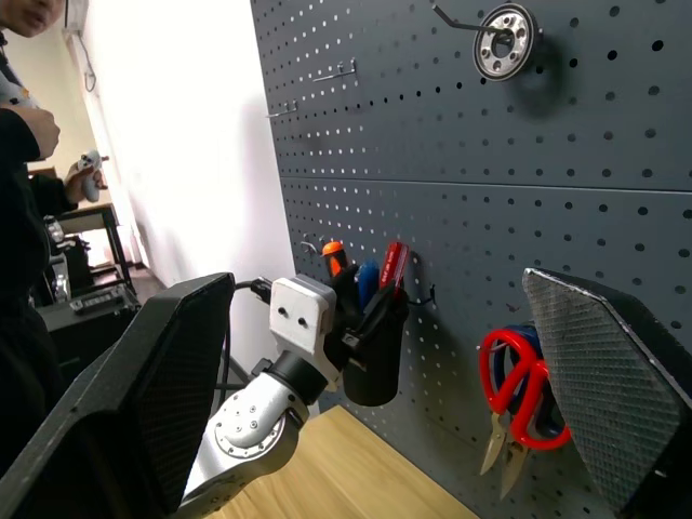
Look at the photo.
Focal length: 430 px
The point at 631,141 is how far from the camera?
25.7 centimeters
distance from camera to the black cup at pixel 373,358?
40.9 centimeters
how far between the black cup at pixel 373,358 and the point at 279,421
11.7 centimeters
Compute the depth of the point at 679,224 in camera coordinates.
25.1 centimeters
Please determine how far apart the point at 426,55 and the point at 453,41 are.
3.2 centimeters
camera to the point at 486,70 distance pls
29.7 centimeters
Tell me the distance between the camera and the point at 279,421.
32.7 centimeters
